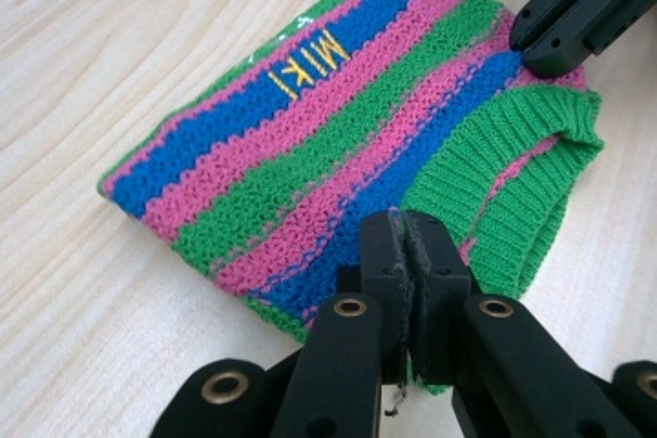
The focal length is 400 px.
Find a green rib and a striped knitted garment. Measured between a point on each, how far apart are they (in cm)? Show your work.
Green rib: at (232, 221), depth ≈ 11.6 cm
Striped knitted garment: at (384, 114), depth ≈ 14.0 cm
Offset across the image ≈ 5.9 cm
Depth offset = 14.0 - 11.6 = 2.4 cm
Distance = sqrt(offset across the image^2 + depth offset^2) = sqrt(5.9^2 + 2.4^2) = 6.4 cm
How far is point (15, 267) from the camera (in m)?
0.135
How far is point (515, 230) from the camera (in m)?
0.124
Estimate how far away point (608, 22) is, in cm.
13.7
